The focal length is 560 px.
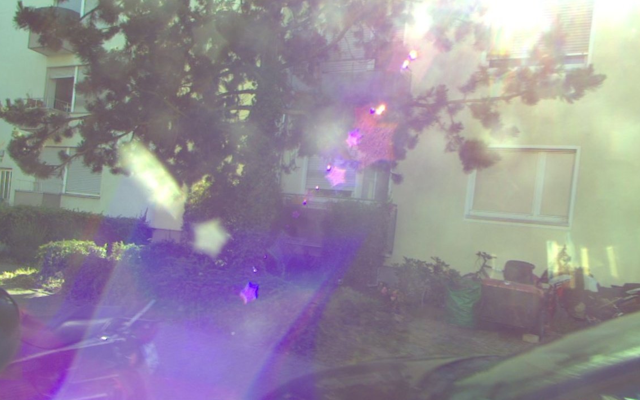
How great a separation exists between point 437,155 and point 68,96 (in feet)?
48.2

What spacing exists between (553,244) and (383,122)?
645 cm

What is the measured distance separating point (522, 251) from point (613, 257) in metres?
1.69

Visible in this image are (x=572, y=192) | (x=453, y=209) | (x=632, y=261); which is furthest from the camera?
(x=453, y=209)

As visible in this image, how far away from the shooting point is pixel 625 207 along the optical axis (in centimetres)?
1161

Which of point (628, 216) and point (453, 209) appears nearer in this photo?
point (628, 216)

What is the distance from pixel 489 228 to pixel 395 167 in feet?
9.36

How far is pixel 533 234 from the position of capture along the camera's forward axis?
1230 centimetres

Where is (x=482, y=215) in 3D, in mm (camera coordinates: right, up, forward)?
(3644, -370, 12940)

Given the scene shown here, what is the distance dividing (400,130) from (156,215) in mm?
11297

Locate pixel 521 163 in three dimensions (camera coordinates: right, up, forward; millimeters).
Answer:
(4390, 742, 12724)

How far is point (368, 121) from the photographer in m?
7.93

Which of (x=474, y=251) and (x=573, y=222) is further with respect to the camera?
(x=474, y=251)

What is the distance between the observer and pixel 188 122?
8719 millimetres

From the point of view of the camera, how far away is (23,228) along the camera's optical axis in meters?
12.7

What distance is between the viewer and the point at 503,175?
12879 millimetres

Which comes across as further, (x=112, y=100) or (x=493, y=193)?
(x=493, y=193)

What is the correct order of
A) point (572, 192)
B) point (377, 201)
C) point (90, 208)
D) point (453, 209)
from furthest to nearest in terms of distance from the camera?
1. point (90, 208)
2. point (377, 201)
3. point (453, 209)
4. point (572, 192)

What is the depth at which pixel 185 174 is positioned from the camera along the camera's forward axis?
10202mm

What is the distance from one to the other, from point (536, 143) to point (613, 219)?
2.15m

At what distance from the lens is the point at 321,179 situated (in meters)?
14.8

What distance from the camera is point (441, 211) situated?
1323cm

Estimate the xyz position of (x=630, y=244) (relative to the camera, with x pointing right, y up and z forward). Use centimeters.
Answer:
(610, -87, 1151)
